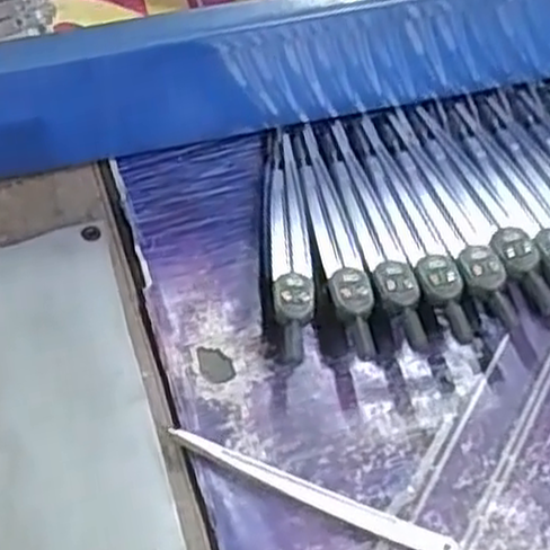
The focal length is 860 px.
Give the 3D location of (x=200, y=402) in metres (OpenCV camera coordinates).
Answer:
(-0.026, 0.043, 0.299)

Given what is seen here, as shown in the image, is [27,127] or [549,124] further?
[549,124]

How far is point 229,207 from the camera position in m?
0.344

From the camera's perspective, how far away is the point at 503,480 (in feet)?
0.965

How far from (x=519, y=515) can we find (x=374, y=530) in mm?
45

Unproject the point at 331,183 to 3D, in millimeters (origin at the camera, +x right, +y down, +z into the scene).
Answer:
(22, -37, 349)

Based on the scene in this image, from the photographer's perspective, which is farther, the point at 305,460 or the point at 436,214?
the point at 436,214

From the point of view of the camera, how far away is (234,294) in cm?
32.4

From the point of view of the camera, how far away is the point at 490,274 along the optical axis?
1.023ft

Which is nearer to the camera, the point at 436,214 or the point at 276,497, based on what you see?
the point at 276,497

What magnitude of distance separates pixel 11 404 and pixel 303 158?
0.492ft

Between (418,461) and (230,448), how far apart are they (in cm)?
6.0

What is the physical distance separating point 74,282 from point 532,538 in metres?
0.171

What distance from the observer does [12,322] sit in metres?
0.304

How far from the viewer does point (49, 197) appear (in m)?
0.344

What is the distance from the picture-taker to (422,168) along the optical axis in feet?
1.152

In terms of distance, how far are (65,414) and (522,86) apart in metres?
0.238

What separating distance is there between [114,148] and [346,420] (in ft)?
0.461

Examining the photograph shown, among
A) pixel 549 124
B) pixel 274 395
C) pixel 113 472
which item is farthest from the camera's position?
pixel 549 124

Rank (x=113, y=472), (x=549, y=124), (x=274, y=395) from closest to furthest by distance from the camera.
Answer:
(x=113, y=472)
(x=274, y=395)
(x=549, y=124)

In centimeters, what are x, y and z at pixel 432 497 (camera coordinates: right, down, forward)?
(4.8, 6.8, 28.9)

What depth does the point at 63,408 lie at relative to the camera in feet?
0.939

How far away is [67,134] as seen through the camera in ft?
1.075
